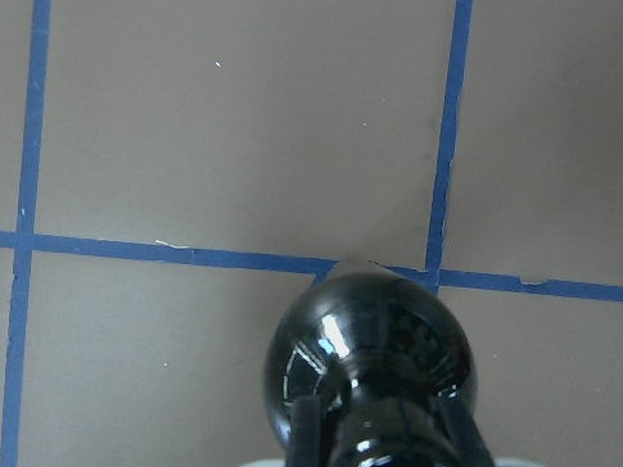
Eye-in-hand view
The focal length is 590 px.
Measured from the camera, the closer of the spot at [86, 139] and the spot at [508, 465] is the spot at [508, 465].
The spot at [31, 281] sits 360 millimeters from the camera.
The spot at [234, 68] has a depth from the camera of 349 millimeters.
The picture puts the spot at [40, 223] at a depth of 357 millimeters.
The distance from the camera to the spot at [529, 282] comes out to 360 millimeters.
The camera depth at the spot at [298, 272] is 359 millimeters.
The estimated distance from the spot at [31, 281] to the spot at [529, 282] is 300 millimeters.
